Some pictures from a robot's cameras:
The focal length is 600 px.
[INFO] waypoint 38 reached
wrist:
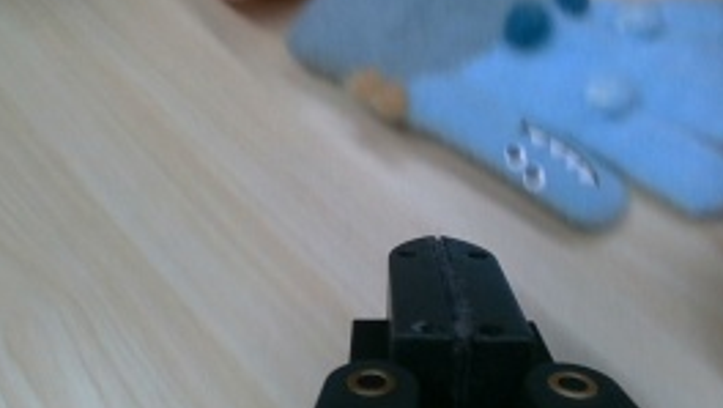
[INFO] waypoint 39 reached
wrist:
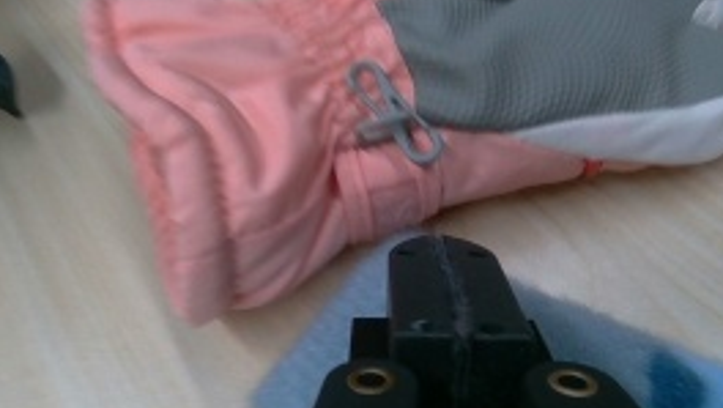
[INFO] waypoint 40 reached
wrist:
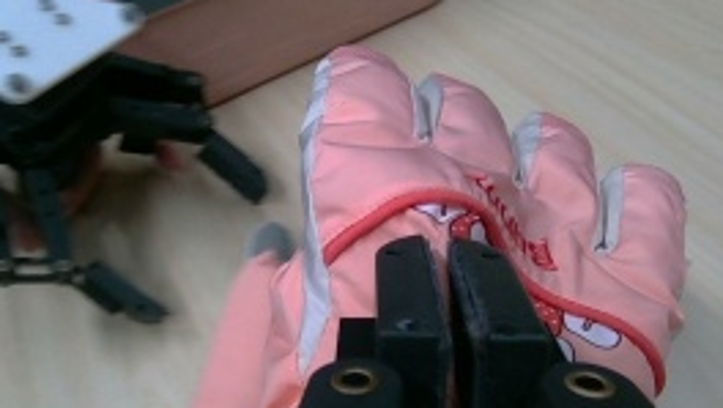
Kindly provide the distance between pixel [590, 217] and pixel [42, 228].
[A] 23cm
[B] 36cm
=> A
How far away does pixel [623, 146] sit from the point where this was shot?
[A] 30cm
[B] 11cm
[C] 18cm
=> A
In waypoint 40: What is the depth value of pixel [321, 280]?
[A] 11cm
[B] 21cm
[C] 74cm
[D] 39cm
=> A
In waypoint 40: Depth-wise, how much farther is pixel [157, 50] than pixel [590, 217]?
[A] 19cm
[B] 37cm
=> A
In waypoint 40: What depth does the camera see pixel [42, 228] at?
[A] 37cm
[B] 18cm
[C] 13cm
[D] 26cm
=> D
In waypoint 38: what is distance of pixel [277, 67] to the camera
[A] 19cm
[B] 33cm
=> A
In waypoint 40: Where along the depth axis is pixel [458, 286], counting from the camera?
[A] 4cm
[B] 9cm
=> B
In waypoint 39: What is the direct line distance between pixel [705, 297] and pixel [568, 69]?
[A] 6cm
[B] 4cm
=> A
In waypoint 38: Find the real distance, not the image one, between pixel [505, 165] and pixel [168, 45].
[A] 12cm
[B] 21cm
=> A
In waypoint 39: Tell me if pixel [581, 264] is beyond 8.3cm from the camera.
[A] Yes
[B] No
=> A
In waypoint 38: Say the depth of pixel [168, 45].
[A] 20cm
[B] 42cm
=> A
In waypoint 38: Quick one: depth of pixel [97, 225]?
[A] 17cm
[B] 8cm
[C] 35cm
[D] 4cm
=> A
